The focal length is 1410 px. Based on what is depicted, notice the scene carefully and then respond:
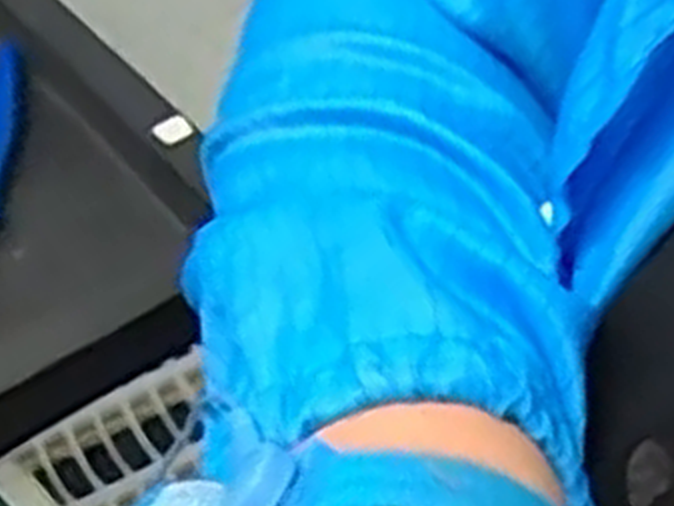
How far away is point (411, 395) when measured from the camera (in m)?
0.24

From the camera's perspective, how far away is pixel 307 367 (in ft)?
0.82

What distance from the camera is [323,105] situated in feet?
1.04

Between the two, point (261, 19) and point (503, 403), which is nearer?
point (503, 403)

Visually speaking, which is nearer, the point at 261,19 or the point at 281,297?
the point at 281,297

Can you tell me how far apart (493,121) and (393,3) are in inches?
1.78

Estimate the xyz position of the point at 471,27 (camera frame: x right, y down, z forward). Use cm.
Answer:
(3.2, -5.3, 33.9)

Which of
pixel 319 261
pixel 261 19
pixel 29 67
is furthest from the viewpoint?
pixel 29 67

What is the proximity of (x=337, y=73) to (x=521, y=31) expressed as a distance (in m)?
0.04

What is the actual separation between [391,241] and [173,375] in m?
0.22

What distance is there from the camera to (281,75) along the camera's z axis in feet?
1.11

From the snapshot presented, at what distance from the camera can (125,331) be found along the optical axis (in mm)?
435

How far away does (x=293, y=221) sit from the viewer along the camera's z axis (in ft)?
0.92

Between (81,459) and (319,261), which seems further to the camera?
(81,459)

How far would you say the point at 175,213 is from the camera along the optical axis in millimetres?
473

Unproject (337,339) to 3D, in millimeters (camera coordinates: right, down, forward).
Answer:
(0, 15, 249)

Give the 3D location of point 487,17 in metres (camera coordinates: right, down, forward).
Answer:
(0.035, -0.055, 0.338)

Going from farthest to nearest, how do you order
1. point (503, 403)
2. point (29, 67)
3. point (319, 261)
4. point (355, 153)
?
point (29, 67) → point (355, 153) → point (319, 261) → point (503, 403)

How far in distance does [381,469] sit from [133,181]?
280 mm

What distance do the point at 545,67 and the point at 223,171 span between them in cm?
8.0

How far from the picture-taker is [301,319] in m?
0.26

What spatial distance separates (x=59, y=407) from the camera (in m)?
0.44

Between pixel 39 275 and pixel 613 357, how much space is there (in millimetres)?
245
